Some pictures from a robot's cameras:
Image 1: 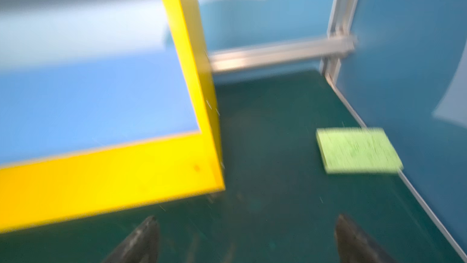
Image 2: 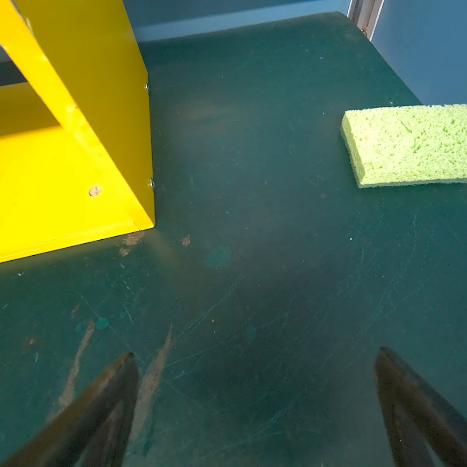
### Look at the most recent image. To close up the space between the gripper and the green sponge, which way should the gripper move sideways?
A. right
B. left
A. right

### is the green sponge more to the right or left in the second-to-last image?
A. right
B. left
A. right

